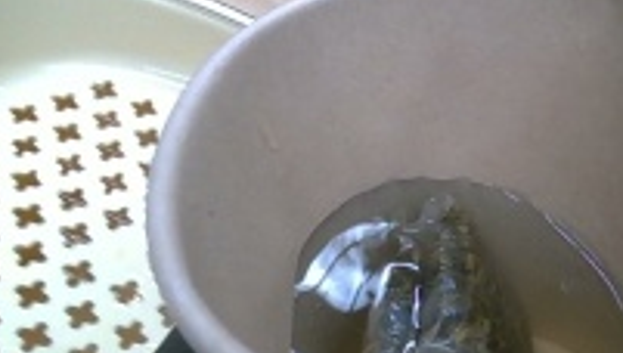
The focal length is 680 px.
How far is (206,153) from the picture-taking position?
3.13 inches

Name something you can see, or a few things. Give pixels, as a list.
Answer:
- brown paper cup [506, 258]
- wet tea bag [429, 317]

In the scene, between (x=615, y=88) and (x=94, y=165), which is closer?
(x=615, y=88)

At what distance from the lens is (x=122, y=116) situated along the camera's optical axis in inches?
8.11

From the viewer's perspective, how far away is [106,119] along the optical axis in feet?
0.672

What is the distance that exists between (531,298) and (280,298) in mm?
54

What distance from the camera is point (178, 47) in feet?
0.686

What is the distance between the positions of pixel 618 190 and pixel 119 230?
0.130m

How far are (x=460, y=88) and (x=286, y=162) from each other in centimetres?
3.0

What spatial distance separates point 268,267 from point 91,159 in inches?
4.64

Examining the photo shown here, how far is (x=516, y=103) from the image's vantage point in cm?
10.5

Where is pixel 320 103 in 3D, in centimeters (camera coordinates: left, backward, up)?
(-0.2, -9.6, 1.0)

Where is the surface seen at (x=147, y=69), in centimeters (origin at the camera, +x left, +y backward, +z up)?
(4.7, -21.1, 3.1)

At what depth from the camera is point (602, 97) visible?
9.3 cm

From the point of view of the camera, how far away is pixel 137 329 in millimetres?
170

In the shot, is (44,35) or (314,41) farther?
(44,35)

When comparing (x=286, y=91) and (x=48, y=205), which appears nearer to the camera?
(x=286, y=91)

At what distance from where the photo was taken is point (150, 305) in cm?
17.5
